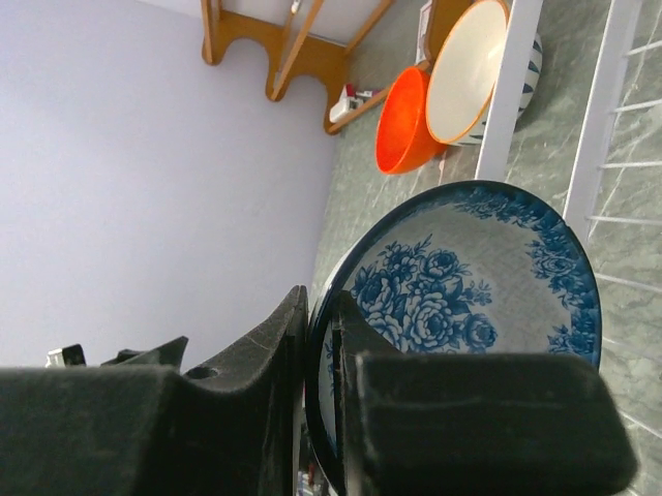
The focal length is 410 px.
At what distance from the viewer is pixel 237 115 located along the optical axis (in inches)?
34.29

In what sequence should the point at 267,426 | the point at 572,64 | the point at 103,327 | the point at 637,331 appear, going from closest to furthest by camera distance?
1. the point at 267,426
2. the point at 637,331
3. the point at 572,64
4. the point at 103,327

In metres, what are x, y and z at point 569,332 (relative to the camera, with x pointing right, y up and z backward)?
(0.091, -0.034, -0.159)

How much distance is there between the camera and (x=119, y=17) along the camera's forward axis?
0.79 m

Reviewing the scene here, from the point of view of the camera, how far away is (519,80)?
0.584 ft

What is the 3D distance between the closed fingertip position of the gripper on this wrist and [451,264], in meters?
0.05

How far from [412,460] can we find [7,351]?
1.06m

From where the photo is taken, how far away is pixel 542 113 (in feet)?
1.00

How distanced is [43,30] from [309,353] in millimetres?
960

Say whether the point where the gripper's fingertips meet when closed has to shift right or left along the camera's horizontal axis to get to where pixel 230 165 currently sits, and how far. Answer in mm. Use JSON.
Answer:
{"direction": "left", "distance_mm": 233}

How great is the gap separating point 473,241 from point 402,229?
0.094ft

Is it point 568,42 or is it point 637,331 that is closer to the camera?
point 637,331

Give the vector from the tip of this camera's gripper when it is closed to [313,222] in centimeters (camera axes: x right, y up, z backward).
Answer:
(-5.4, 6.9, -79.5)

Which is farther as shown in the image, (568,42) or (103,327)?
(103,327)

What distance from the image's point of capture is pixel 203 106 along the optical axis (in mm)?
853

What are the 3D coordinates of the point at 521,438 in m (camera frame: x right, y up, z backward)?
(0.014, -0.015, -0.030)

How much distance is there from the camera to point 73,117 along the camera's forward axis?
79.8cm

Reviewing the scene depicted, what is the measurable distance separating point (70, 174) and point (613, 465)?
3.193 ft

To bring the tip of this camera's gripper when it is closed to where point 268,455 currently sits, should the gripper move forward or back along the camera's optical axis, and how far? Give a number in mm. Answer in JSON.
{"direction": "back", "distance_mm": 85}

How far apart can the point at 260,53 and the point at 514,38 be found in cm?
79.6

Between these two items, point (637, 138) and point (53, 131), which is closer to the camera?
point (637, 138)

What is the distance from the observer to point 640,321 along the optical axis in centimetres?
21.1

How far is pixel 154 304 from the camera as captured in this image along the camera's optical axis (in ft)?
2.90

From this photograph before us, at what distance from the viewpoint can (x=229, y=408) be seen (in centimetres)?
4.6

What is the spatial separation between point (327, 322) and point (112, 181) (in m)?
0.86

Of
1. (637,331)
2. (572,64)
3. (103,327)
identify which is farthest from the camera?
(103,327)

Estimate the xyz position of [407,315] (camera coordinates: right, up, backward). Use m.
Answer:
(0.029, -0.030, -0.171)
